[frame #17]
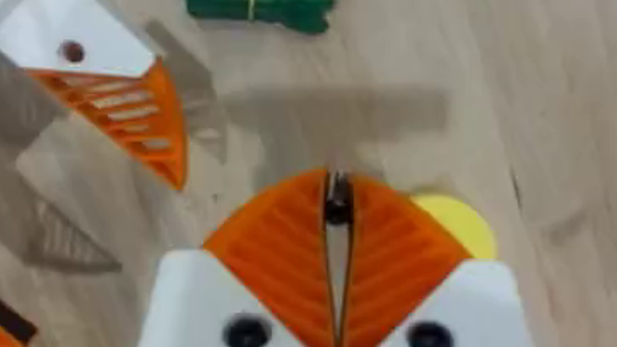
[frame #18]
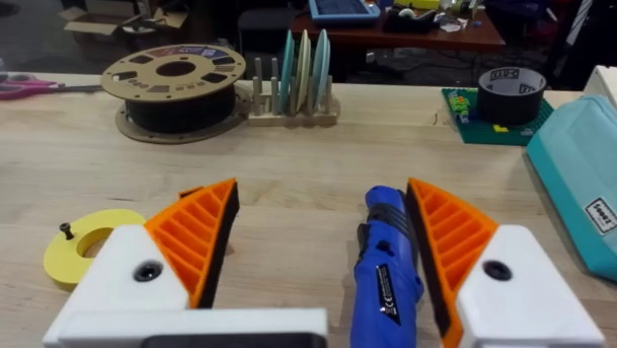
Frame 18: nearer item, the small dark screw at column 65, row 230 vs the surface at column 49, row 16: The small dark screw at column 65, row 230
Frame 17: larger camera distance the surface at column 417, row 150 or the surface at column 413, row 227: The surface at column 417, row 150
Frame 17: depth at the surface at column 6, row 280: 0.438 m
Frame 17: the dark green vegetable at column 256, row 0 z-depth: 0.406 m
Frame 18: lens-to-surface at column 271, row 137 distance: 0.519 m
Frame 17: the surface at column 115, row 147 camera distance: 0.432 m
